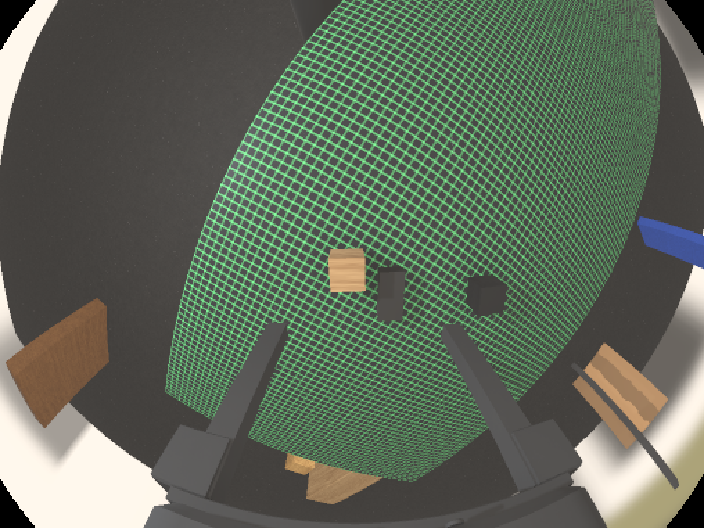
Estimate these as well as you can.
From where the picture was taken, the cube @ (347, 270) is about 23.6 centimetres away.
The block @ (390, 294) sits 26.3 centimetres from the camera.
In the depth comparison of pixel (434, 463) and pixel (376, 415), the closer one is pixel (376, 415).
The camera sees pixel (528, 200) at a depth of 24.8 centimetres.
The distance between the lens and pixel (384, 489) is 186.7 centimetres.
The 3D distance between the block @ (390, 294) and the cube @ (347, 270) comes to 5.8 centimetres.
